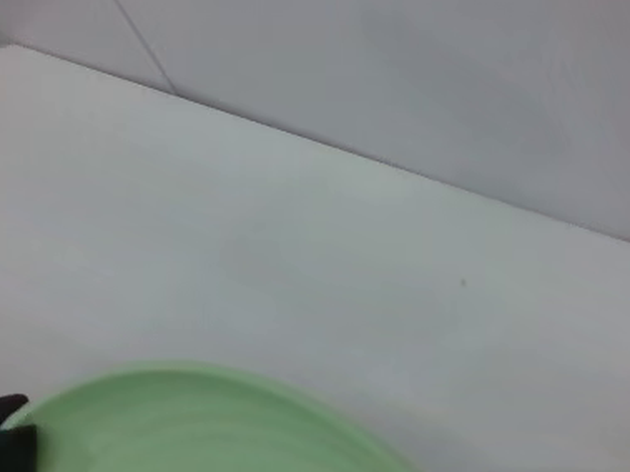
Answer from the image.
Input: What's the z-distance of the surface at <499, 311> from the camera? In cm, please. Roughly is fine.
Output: About 46 cm.
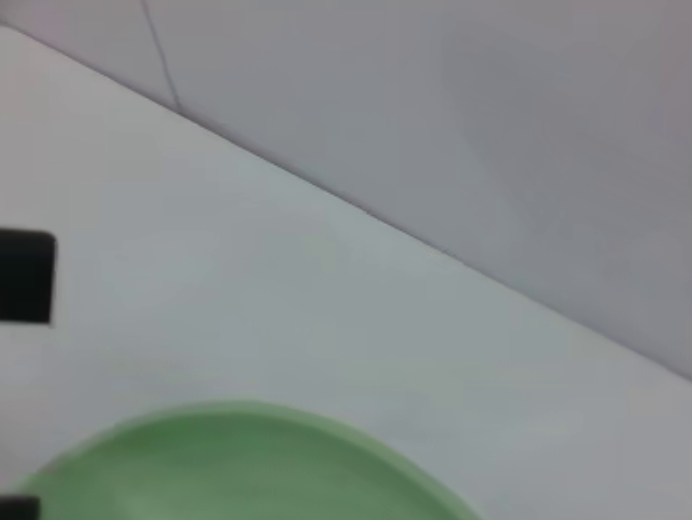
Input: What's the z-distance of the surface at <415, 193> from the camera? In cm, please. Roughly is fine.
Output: About 51 cm.
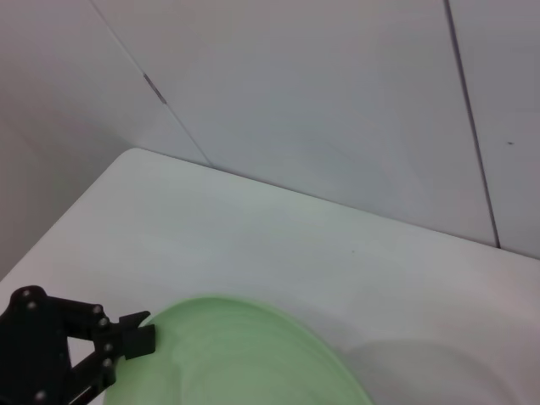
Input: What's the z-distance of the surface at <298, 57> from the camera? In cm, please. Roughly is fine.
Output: About 39 cm.
